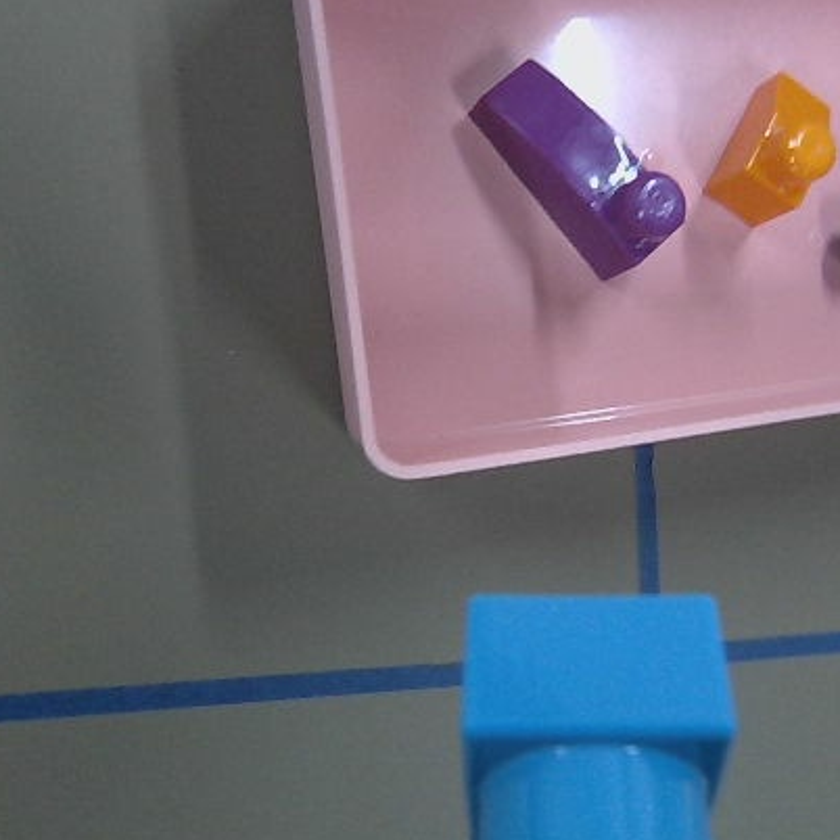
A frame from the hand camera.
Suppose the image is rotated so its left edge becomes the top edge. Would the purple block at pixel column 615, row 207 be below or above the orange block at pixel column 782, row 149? Above
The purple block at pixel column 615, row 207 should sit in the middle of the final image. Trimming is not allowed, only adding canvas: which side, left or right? Right
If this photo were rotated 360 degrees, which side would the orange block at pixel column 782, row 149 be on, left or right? Right
